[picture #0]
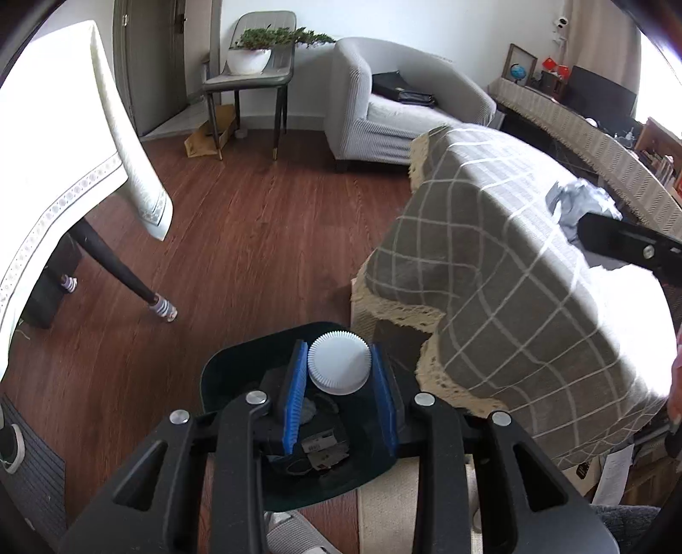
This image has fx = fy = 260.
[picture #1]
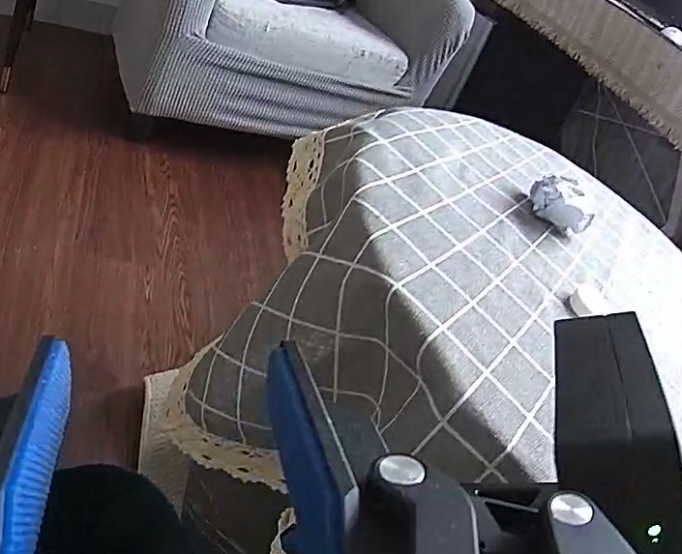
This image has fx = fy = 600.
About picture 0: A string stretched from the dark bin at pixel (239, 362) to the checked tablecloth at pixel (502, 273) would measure 34.0 cm.
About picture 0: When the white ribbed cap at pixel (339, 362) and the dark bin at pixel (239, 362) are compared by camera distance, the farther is the dark bin.
